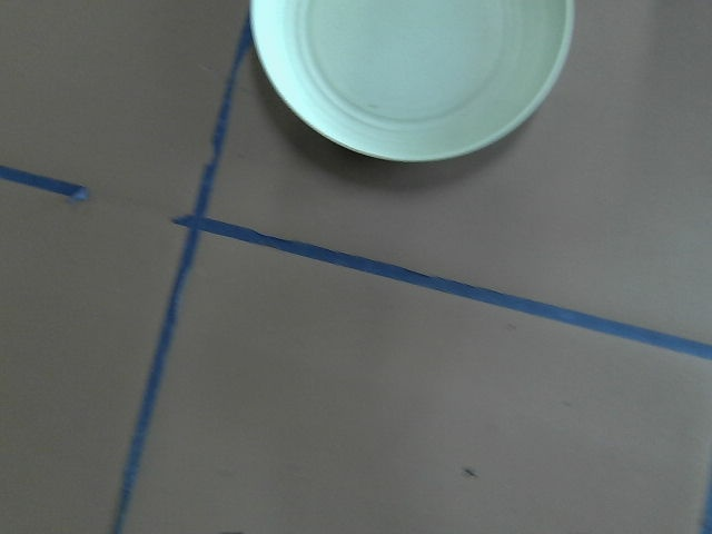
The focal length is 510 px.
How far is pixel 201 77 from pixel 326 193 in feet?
0.448

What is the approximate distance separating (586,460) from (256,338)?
25.6 cm

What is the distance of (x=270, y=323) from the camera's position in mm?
388

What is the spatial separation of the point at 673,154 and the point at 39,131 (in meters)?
0.491

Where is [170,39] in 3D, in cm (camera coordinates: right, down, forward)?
(-14.9, -18.0, 41.0)

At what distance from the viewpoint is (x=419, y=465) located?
37.5cm

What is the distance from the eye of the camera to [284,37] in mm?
386

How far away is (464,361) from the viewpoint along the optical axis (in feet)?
1.242

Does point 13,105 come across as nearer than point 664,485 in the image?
No

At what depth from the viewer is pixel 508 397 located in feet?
1.230

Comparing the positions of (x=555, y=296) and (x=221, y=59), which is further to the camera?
(x=221, y=59)

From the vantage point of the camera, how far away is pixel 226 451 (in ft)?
1.257

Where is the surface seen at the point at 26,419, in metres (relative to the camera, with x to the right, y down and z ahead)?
(-0.255, 0.119, 0.395)

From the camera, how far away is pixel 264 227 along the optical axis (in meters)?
0.395

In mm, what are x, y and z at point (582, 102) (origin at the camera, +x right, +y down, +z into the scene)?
(170, -123, 389)

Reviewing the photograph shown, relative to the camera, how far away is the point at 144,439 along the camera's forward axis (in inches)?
15.24

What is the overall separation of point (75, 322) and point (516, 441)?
34.5 cm

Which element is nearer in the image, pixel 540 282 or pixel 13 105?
pixel 540 282

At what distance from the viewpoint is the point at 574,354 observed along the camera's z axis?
1.230 ft

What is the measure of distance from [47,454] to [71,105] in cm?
27.4

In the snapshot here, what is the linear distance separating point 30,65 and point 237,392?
0.313 m
